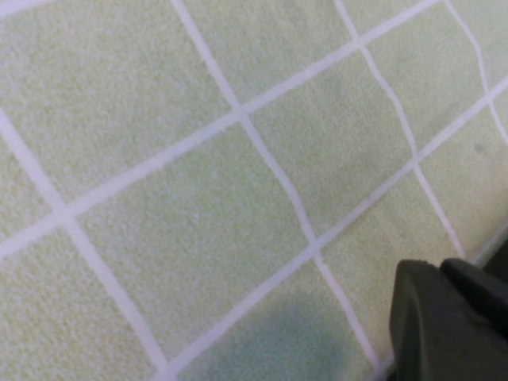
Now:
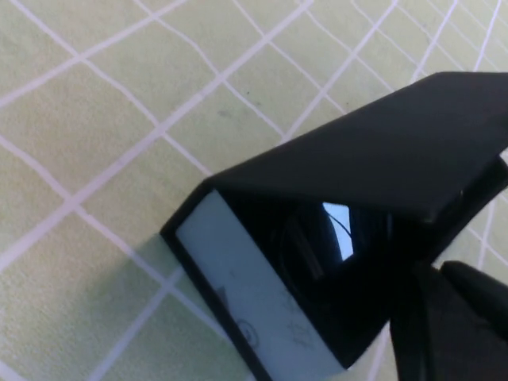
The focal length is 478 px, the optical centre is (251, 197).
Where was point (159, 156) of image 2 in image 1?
[406, 198]
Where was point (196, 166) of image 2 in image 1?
[439, 216]
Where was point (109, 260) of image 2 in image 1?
[334, 328]
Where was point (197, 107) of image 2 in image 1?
[457, 136]
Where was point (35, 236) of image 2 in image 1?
[273, 285]
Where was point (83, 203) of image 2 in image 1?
[323, 249]
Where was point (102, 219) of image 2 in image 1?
[337, 273]
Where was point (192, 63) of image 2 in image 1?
[467, 71]
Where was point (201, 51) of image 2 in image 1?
[479, 56]
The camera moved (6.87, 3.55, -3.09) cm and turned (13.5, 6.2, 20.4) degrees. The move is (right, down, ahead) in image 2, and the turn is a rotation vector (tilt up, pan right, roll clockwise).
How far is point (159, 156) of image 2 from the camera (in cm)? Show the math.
Match in image 1: (406, 198)
Lens distortion: small
Corrected for the turn = (406, 198) rotated by (-13.5, -6.2, -20.4) degrees = (364, 264)
Shift in x = 364 − 159 = 205 px
Pixels from centre = 364 − 251 = 113 px
Depth = (focal length × move right − pixels from centre × move ahead) ÷ shift = (478 × 6.87 − 113 × (-3.09)) ÷ 205 = (3283.86 − (-349.17)) ÷ 205 = 3633.03 ÷ 205 = 17.7 cm
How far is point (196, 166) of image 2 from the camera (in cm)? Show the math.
Match in image 1: (439, 216)
Lens distortion: small
Corrected for the turn = (439, 216) rotated by (-13.5, -6.2, -20.4) degrees = (400, 269)
Shift in x = 400 − 196 = 204 px
Pixels from centre = 400 − 251 = 149 px
Depth = (focal length × move right − pixels from centre × move ahead) ÷ shift = (478 × 6.87 − 149 × (-3.09)) ÷ 204 = (3283.86 − (-460.41)) ÷ 204 = 3744.27 ÷ 204 = 18.4 cm
